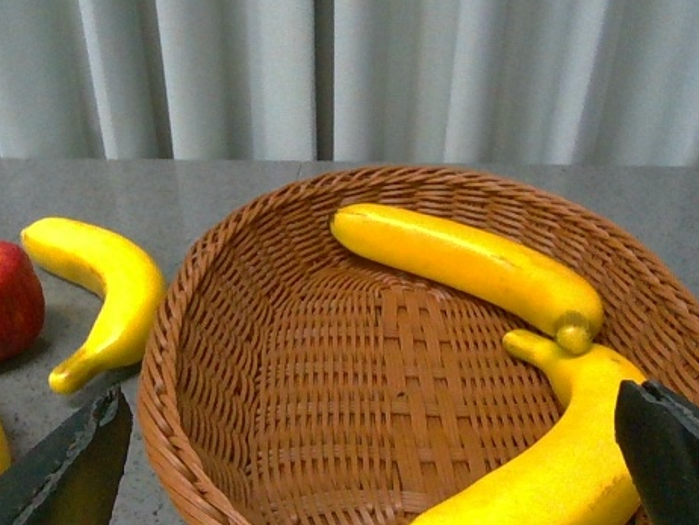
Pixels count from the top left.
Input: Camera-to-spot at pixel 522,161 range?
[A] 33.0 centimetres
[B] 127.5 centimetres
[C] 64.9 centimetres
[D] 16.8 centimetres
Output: [C]
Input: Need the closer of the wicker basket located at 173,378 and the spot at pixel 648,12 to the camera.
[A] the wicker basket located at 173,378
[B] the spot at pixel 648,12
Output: [A]
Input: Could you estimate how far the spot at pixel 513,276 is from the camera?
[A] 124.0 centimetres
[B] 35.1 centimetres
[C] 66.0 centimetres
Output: [B]
